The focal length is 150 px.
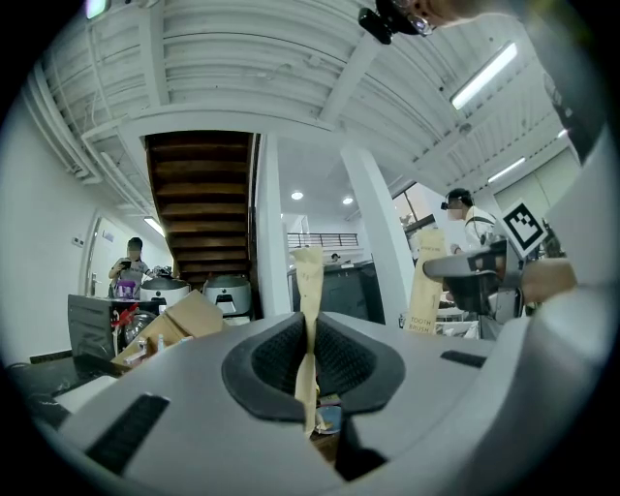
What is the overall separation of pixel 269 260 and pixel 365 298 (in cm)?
85.2

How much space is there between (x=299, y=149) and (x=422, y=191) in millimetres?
4765

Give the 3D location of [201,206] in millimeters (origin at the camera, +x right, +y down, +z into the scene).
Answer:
(-1385, -483, 1616)

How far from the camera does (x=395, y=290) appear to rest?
0.97 meters

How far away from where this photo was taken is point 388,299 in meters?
1.02

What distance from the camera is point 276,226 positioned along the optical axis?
961 mm

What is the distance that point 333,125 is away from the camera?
127.6 centimetres

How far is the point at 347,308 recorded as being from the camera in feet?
3.22

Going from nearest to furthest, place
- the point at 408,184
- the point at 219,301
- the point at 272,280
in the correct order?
the point at 272,280 < the point at 219,301 < the point at 408,184

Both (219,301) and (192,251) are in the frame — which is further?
(192,251)

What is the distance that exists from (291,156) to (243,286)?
153.41 inches

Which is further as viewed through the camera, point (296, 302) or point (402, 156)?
point (402, 156)

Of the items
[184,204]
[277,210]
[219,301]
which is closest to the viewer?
[277,210]

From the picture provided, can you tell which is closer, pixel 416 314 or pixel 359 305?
pixel 416 314

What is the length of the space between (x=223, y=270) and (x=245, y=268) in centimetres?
38.2

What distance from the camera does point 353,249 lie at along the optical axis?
624.0 cm

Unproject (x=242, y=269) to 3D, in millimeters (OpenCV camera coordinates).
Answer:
(-1150, 447, 2384)

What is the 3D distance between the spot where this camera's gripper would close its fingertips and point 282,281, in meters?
0.79

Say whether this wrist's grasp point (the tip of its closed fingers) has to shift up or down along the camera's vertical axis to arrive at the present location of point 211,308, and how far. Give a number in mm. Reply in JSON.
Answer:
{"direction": "down", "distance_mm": 357}

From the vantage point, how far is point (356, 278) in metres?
1.15

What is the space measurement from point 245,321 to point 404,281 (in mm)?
1263

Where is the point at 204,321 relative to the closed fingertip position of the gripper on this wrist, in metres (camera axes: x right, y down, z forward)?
(-0.515, 0.323, 0.465)

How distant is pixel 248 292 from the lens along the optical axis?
153.7 centimetres

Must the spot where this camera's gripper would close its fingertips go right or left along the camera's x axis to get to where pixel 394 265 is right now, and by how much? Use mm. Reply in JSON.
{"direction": "right", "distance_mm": 629}

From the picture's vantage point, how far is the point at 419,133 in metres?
1.53

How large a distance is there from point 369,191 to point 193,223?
2206 millimetres

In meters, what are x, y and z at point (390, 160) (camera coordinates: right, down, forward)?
(1.213, -1.245, 1.828)
